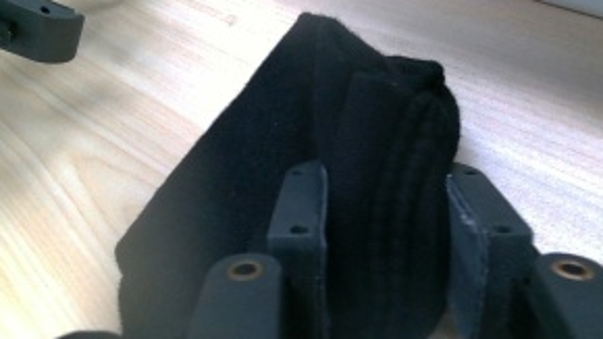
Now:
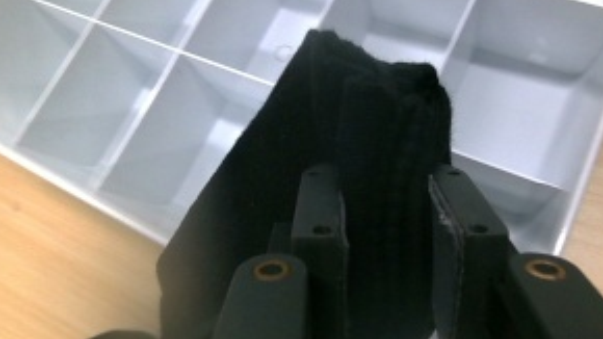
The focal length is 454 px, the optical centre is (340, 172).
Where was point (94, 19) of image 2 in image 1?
out of view
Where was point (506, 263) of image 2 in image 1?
on the gripper
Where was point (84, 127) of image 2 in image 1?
out of view
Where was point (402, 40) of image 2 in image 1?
out of view
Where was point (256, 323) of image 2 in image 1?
on the gripper
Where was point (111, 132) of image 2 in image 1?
out of view
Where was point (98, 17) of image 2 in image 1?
out of view
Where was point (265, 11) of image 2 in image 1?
out of view
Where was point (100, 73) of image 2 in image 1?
out of view
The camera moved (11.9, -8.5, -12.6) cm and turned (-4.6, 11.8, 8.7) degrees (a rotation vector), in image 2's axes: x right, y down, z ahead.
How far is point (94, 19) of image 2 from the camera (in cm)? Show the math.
In image 1: out of view, so can't triangulate
Depth by eye ≈ 24.1 cm
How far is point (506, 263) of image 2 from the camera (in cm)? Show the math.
In image 1: it moves with the camera, so can't triangulate
Depth by eye ≈ 7.2 cm
